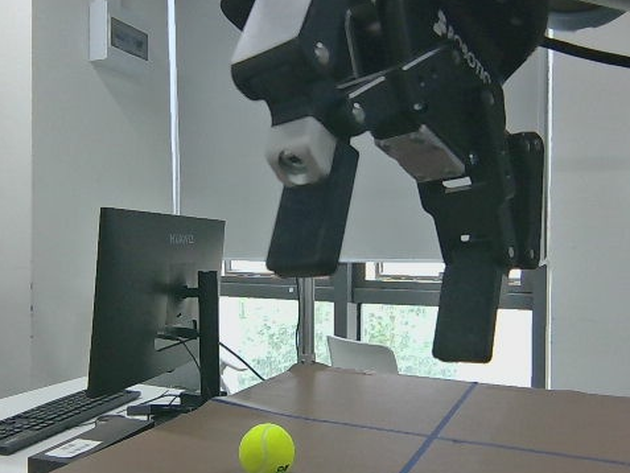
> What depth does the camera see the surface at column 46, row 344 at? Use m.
Somewhere near 2.25 metres.
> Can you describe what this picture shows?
A black robot gripper hangs above a brown surface with blue lines and a yellow-green tennis ball, with a monitor and keyboard to the left and windows behind.
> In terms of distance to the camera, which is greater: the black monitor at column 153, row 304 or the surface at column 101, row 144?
The surface at column 101, row 144 is farther.
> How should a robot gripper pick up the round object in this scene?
Close gently around its sides.
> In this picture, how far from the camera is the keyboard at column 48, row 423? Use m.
Close to 1.21 metres.
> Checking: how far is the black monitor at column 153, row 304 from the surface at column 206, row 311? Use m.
Around 0.11 metres.
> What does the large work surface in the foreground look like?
It is a flat brown surface marked with crossing blue lines.
